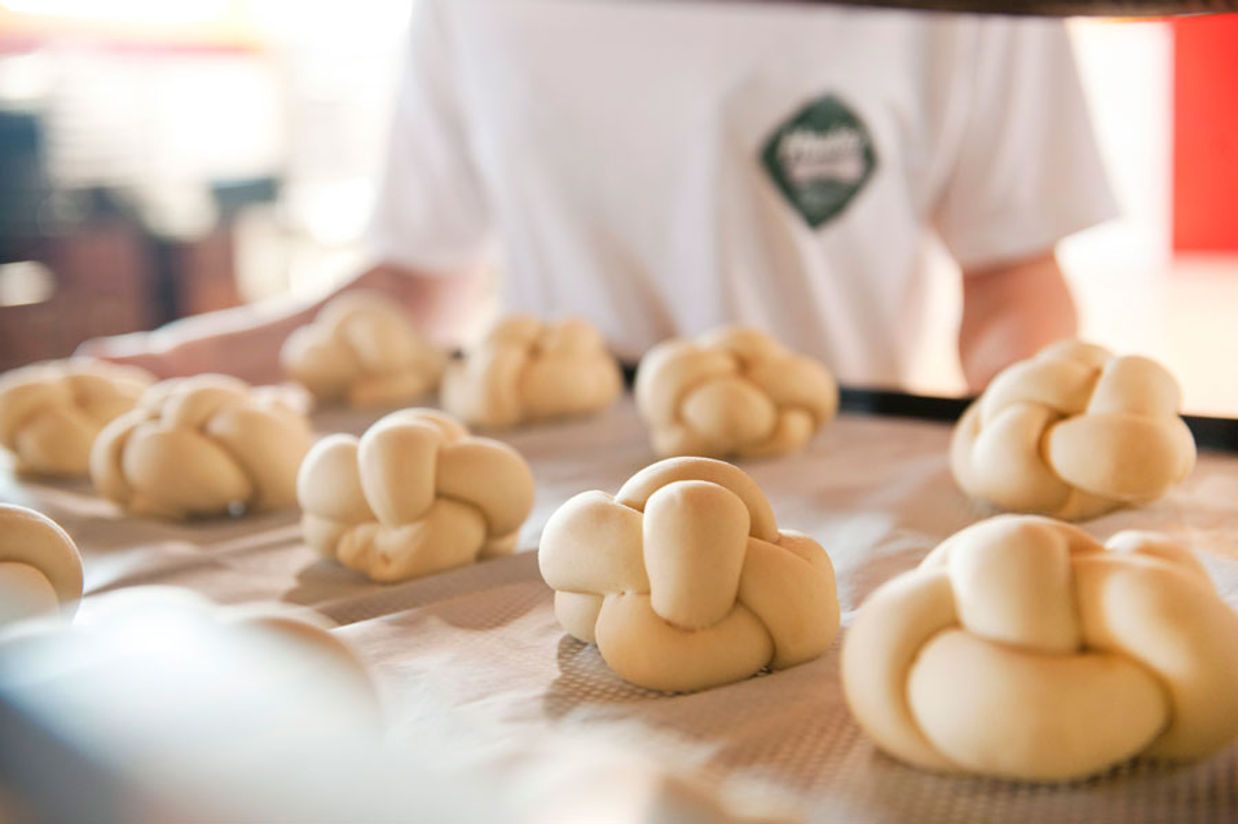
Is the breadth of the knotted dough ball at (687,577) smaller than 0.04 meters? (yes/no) No
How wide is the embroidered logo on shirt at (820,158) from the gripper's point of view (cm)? 7.5 centimeters
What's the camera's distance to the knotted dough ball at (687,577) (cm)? 60.0 centimeters
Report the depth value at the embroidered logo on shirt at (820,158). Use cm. 100.8 centimeters
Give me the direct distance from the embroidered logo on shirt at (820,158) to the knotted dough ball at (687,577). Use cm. 46.4 centimeters
